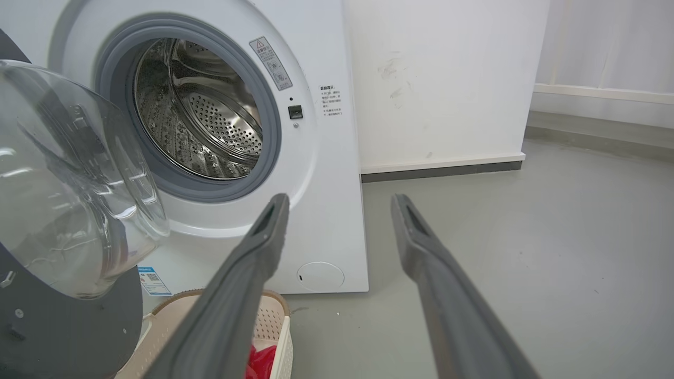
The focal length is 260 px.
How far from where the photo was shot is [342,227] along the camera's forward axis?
21.64 inches

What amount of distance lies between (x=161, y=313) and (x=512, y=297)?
80.0cm

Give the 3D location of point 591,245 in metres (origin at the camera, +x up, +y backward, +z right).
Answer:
(-0.165, -0.707, 0.733)

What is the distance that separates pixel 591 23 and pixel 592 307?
3.917 ft

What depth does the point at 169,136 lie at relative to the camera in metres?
0.758

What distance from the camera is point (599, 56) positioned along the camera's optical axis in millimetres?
1086

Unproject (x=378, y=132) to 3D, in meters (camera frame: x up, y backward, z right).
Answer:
(0.223, -1.058, 0.182)

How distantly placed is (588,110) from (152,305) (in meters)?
1.953

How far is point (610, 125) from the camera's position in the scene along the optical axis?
46.35 inches

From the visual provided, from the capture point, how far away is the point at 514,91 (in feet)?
3.108

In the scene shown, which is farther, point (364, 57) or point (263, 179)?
point (364, 57)

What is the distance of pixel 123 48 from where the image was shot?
419 millimetres

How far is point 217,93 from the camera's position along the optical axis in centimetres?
81.8

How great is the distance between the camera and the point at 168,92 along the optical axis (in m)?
0.799

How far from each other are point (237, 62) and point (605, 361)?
0.873m

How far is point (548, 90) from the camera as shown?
1195 mm

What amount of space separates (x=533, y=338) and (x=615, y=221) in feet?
1.814

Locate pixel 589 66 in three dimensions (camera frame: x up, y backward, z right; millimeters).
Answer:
(551, -1113, 1157)

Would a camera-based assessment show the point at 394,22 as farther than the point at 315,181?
Yes

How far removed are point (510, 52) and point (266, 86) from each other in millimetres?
912

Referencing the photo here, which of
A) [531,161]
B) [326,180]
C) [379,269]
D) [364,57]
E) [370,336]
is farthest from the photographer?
[531,161]

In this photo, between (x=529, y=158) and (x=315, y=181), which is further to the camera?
(x=529, y=158)

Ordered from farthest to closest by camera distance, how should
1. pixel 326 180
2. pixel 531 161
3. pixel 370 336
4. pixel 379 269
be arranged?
pixel 531 161 > pixel 379 269 > pixel 370 336 > pixel 326 180
